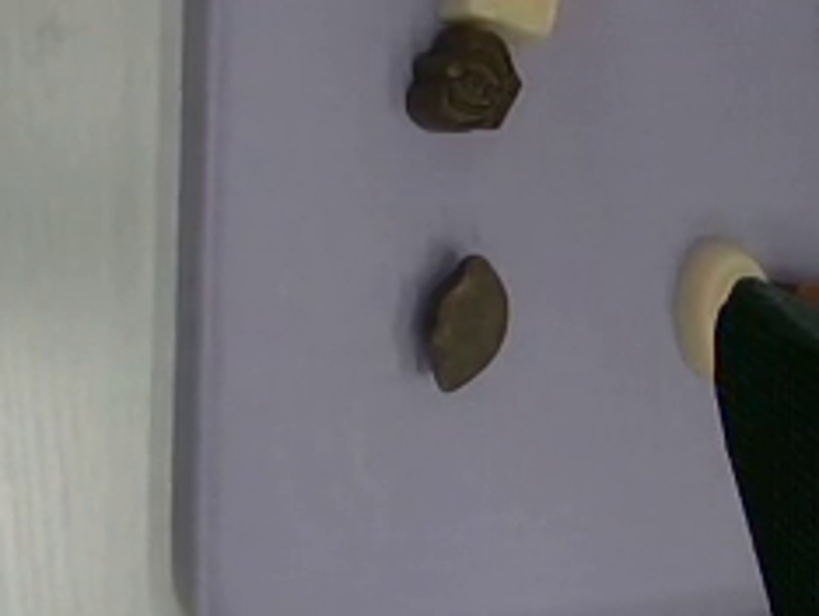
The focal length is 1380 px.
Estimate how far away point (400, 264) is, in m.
0.336
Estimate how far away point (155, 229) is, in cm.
31.6
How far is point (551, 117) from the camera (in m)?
0.350
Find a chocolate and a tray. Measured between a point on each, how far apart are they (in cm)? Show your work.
Chocolate: at (467, 85), depth ≈ 32.3 cm
Tray: at (397, 547), depth ≈ 33.9 cm
Gap in the image plane ≈ 11.4 cm
Depth gap = 33.9 − 32.3 = 1.6 cm
Straight-line distance = √(gap in the image plane² + depth gap²) = √(11.4² + 1.6²) = 11.5 cm
